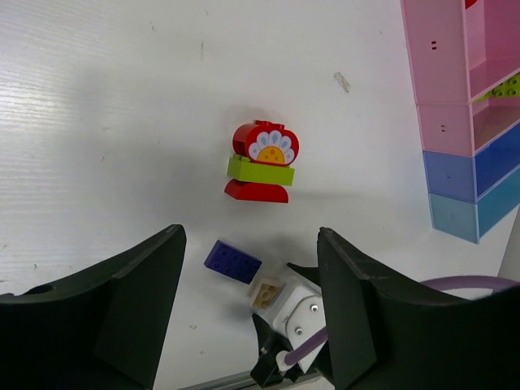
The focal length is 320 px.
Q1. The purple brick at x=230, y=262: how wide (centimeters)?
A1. I'd say 3.0 cm.

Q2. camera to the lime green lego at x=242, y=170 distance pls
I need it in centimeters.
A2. Estimated at 31.3 cm.

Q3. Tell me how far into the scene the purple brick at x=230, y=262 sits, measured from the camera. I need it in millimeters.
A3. I'd estimate 357 mm.

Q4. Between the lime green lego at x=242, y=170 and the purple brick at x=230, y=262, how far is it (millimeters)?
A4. Looks like 110 mm.

